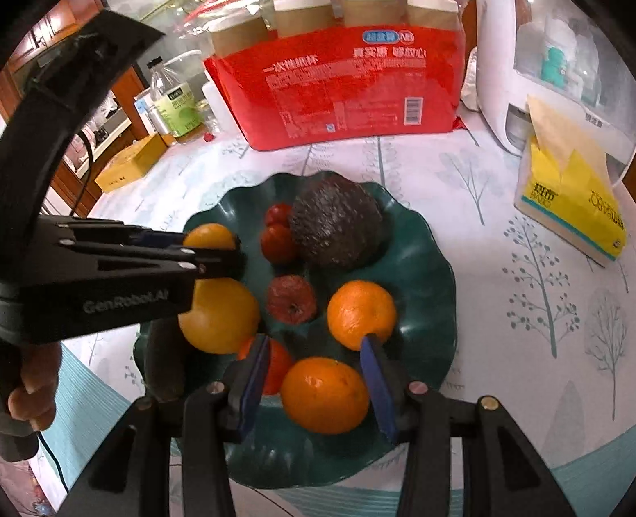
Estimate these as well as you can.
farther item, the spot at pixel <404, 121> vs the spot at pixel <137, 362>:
The spot at pixel <404, 121>.
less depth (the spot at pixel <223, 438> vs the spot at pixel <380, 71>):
The spot at pixel <223, 438>.
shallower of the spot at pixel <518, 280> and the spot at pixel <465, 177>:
The spot at pixel <518, 280>.
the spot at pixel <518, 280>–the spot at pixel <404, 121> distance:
21 cm.
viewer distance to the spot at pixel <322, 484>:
9 cm.
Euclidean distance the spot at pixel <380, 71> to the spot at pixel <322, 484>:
33 cm.
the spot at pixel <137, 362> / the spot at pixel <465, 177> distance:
34 cm.
